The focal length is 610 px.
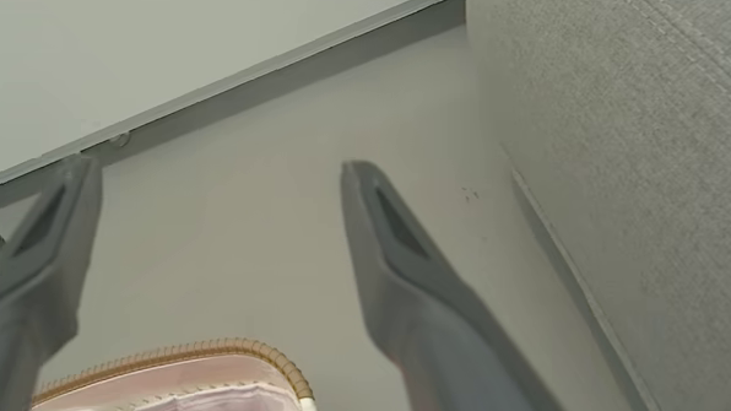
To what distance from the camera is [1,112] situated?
71.6cm

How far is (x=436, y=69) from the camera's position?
0.78 meters

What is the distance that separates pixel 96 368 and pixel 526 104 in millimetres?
366

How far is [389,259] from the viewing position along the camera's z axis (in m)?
0.09

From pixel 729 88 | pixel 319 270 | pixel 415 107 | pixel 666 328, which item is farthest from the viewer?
pixel 415 107

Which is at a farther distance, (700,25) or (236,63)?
(236,63)

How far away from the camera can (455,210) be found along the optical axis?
654 mm

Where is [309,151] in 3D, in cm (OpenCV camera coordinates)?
(-6.7, -6.5, 75.5)

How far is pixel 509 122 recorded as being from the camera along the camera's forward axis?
45.5 cm

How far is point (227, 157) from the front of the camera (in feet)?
2.60

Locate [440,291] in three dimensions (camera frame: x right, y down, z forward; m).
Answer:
(0.009, 0.011, 0.086)

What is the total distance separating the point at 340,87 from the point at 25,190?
51.4 cm

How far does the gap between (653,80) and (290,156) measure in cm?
51.5

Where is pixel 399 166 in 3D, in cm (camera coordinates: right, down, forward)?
(3.5, -4.4, 70.1)

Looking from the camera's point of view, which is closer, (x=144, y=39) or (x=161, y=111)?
(x=144, y=39)

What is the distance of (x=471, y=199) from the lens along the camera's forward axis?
0.66 meters

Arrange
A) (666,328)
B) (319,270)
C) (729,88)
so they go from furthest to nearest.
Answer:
1. (319,270)
2. (666,328)
3. (729,88)

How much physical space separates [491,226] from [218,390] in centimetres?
30.4

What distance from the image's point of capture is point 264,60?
2.501 ft

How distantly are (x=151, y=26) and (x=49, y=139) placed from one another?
239 mm

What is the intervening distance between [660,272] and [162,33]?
1.905ft

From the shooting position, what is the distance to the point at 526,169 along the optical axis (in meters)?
0.47

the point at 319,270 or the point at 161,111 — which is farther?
the point at 161,111
